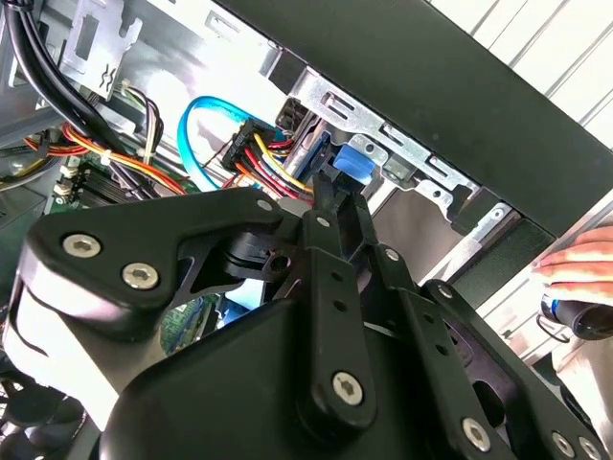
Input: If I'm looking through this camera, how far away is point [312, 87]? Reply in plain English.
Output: Point [312, 87] appears at a camera distance of 0.134 m.
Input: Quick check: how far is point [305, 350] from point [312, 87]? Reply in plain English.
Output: The distance separating point [305, 350] and point [312, 87] is roughly 0.096 m.
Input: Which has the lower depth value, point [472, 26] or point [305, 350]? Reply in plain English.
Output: Looking at point [472, 26] and point [305, 350], the camera sits closer to point [305, 350].
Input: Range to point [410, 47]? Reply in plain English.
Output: Point [410, 47] sits 0.122 m from the camera.
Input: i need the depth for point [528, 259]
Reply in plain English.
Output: From where the picture was taken, point [528, 259] is about 0.157 m away.
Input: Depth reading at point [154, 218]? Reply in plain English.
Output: Judging by eye, point [154, 218] is 0.087 m from the camera.
